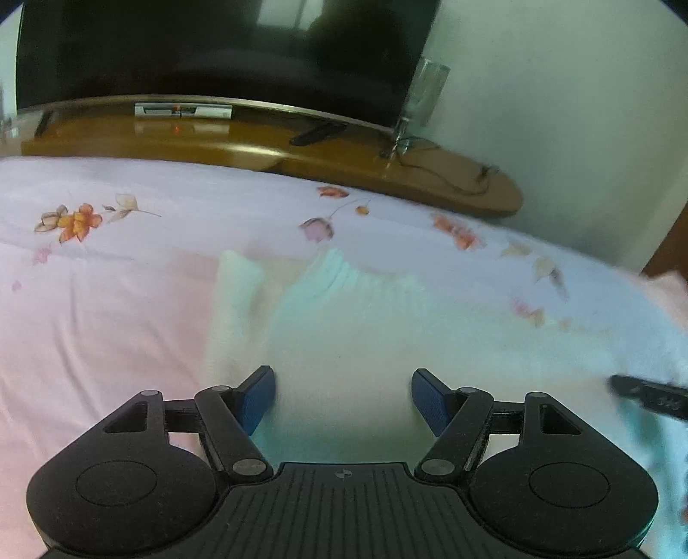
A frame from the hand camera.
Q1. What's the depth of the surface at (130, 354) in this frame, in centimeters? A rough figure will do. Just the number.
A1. 15

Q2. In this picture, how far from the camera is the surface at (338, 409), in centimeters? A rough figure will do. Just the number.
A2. 16

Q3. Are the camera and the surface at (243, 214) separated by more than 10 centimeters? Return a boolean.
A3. True

